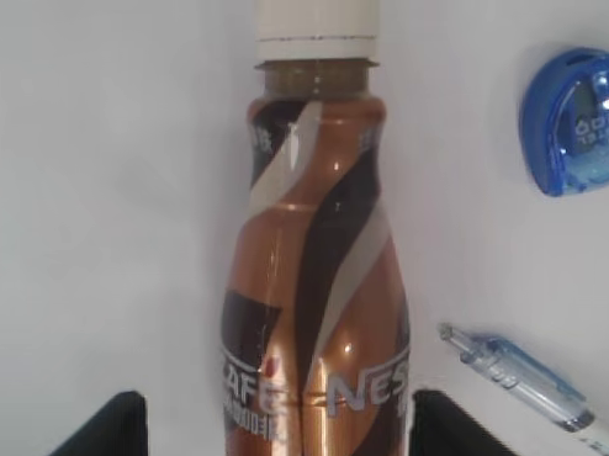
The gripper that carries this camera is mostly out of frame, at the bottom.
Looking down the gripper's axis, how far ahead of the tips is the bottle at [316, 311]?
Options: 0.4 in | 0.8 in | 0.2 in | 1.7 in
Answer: 1.7 in
